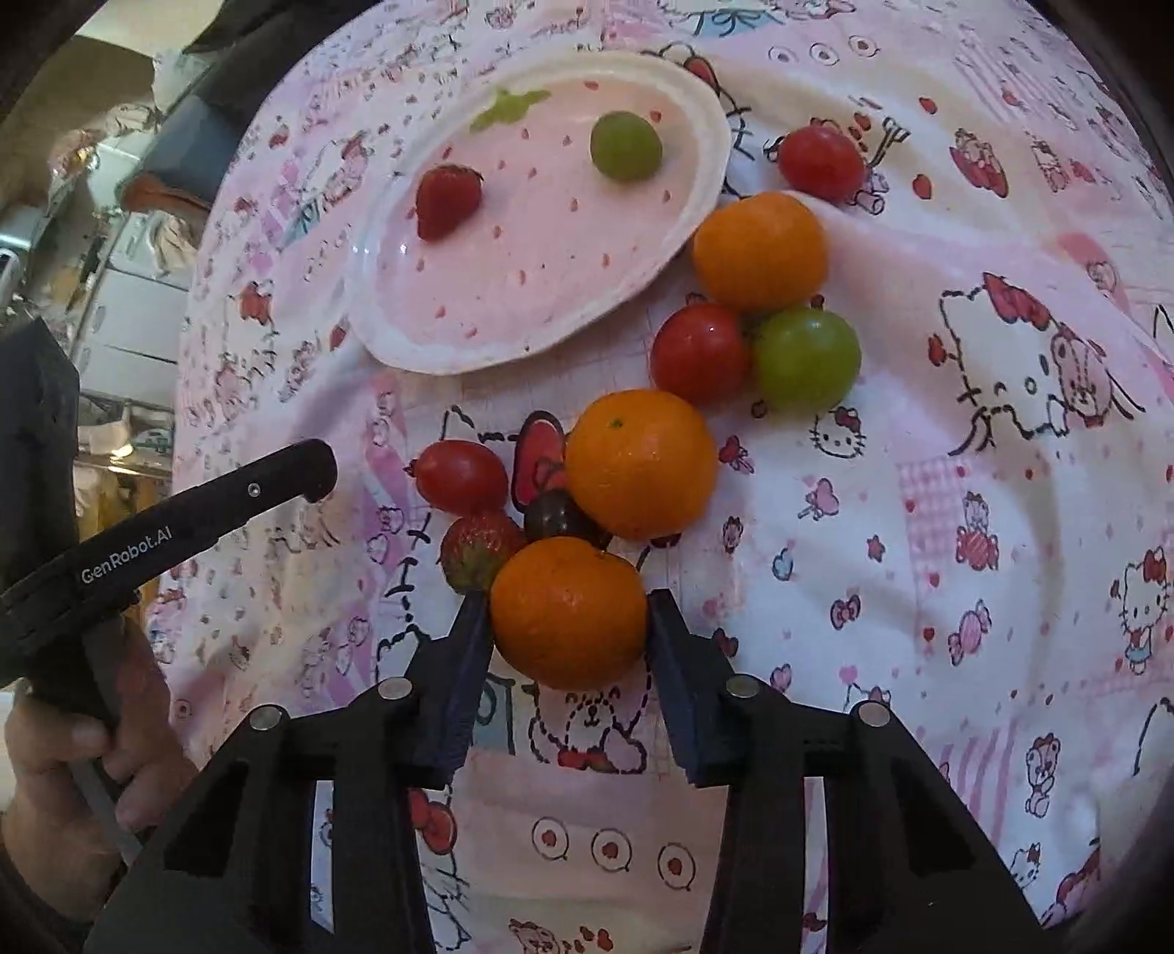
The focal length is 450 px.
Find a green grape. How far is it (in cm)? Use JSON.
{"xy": [806, 360], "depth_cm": 10.5}
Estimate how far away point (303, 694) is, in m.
0.167
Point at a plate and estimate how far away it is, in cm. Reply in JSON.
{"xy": [683, 221], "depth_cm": 13.1}
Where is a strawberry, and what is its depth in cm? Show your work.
Location: (481, 549)
Edges: (448, 584), (505, 513)
Apparent span = √((505 − 448)² + (584 − 513)²) = 91 px
Actual span ≈ 3.0 cm
Depth = focal length × actual span ÷ apparent span = 450 × 3.0 ÷ 91 = 14.8 cm
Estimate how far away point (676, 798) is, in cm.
10.3
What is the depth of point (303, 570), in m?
0.211
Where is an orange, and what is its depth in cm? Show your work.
Location: (569, 613)
Edges: (491, 614), (646, 614)
Apparent span = 646 − 491 = 155 px
Actual span ≈ 3.8 cm
Depth = focal length × actual span ÷ apparent span = 450 × 3.8 ÷ 155 = 11.0 cm
